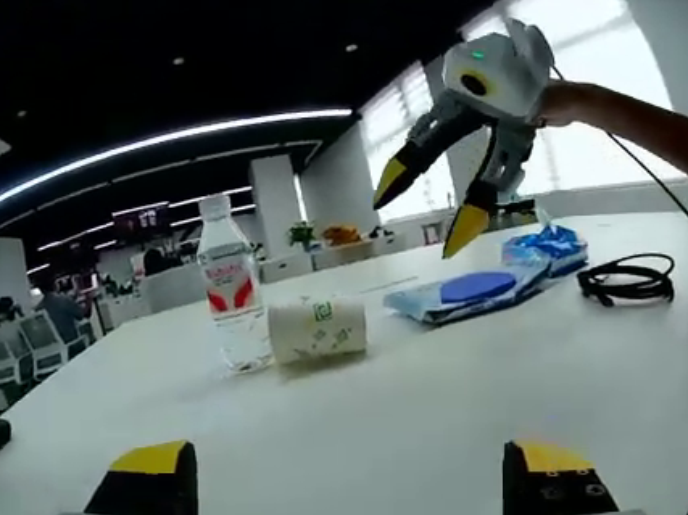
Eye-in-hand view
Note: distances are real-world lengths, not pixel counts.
For the log: distance between the spot at [506, 237] and the spot at [344, 156]?
=> 4960 millimeters
Tell me how far into the scene the spot at [501, 377] sits, measured from the camera.
=> 207 millimeters
Tell me the distance between the camera and the spot at [150, 333].
=> 688 millimeters
For this photo, is the spot at [506, 237] or the spot at [542, 395] closer to the camera?
=> The spot at [542, 395]
Estimate the camera's range to the spot at [516, 219].
=> 2435 millimeters
need distance the spot at [463, 414] to the spot at [542, 395]
=> 52 millimeters
Which is the far one, the spot at [463, 414] or the spot at [344, 156]?
=> The spot at [344, 156]
